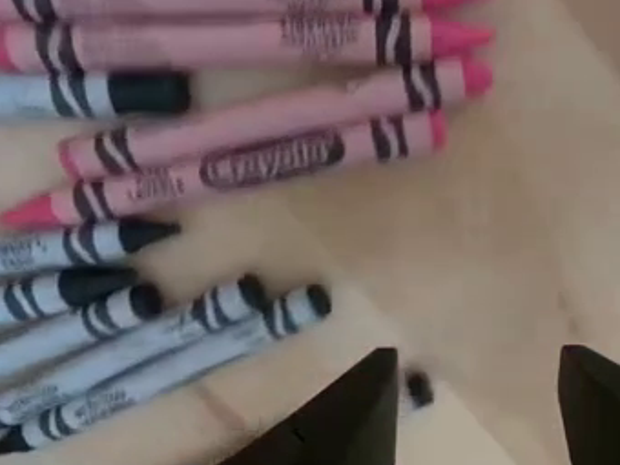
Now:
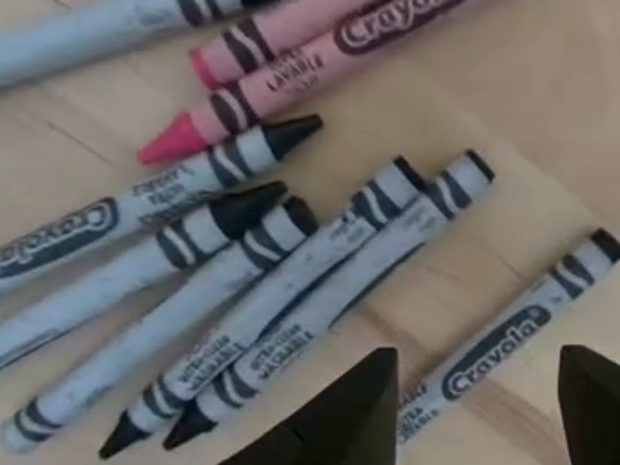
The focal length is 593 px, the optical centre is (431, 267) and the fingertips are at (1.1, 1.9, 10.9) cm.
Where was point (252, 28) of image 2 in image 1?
[122, 141]
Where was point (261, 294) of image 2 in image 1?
[93, 359]
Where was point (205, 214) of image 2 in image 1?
[52, 282]
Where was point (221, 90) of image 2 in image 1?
[84, 184]
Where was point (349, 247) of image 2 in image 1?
[180, 341]
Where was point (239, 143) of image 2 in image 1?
[94, 232]
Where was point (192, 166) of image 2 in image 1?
[46, 241]
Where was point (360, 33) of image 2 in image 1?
[224, 173]
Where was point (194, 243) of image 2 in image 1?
[36, 303]
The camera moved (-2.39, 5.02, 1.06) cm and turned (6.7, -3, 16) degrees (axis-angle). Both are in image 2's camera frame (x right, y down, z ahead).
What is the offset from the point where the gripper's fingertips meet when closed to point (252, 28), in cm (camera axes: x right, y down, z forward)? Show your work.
Match in image 1: (122, 141)
Lens distortion: small
Corrected for the turn = (122, 141) rotated by (-6.7, 3, -16) degrees = (150, 296)
Shift in y = 296 − 28 = 268 px
Pixels from centre = 296 − 267 = 29 px
Depth = (focal length × move down − pixels from centre × move ahead) ÷ shift = (593 × 5.02 − 29 × 1.06) ÷ 268 = (2976.86 − 30.74) ÷ 268 = 2946.12 ÷ 268 = 11.0 cm
Right of the camera = (x − centre x) × depth ÷ focal length = (252 − 431) × 11.0 ÷ 593 = -3.3 cm
Down from the camera = (y − centre y) × depth ÷ focal length = (28 − 267) × 11.0 ÷ 593 = -4.4 cm
From the fingertips = (right, down, depth) − fingertips = (-3.3, -4.4, 11.0) − (1.1, 1.9, 10.9) = (-4.4, -6.3, 0.1) cm
Between the fingers? no
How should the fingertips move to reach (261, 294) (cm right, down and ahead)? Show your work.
Match in image 1: (93, 359)
Lens distortion: small
Corrected for the turn = (93, 359) rotated by (-6.7, 3, -16) degrees = (170, 514)
Shift in y = 514 − 294 = 220 px
Pixels from centre = 514 − 267 = 247 px
Depth = (focal length × move down − pixels from centre × move ahead) ÷ shift = (593 × 5.02 − 247 × 1.06) ÷ 220 = (2976.86 − 261.82) ÷ 220 = 2715.04 ÷ 220 = 12.3 cm
Right of the camera = (x − centre x) × depth ÷ focal length = (261 − 431) × 12.3 ÷ 593 = -3.5 cm
Down from the camera = (y − centre y) × depth ÷ focal length = (294 − 267) × 12.3 ÷ 593 = 0.6 cm
From the fingertips = (right, down, depth) − fingertips = (-3.5, 0.6, 12.3) − (1.1, 1.9, 10.9) = (-4.6, -1.3, 1.4) cm
Between the fingers? no
